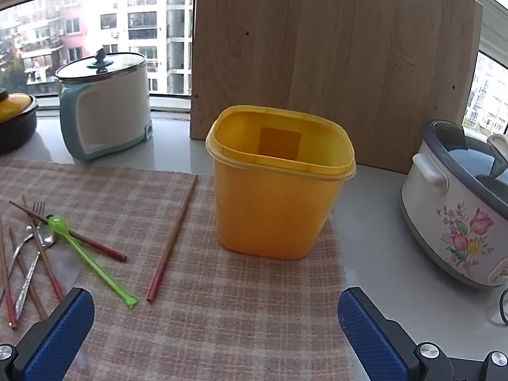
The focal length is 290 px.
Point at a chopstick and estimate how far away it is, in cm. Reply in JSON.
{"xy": [179, 220], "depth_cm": 37.3}
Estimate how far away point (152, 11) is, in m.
0.506
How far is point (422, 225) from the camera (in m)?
0.328
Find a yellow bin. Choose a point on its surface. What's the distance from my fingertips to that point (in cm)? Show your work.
Where the fingertips would meet: pixel (219, 285), depth ≈ 12.9 cm
Yellow bin: pixel (281, 165), depth ≈ 23.9 cm
Ahead = object depth - fingertip depth = 23.9 - 12.9 = 11.0 cm
Right of the fingertips ≈ 5.3 cm
Down from the fingertips ≈ -7.0 cm
Total distance = √(ahead² + right² + down²) = √(11.0² + 5.3² + (-7.0)²) = 14.1 cm
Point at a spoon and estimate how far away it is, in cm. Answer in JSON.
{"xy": [58, 224], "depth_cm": 33.2}
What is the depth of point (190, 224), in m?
0.373
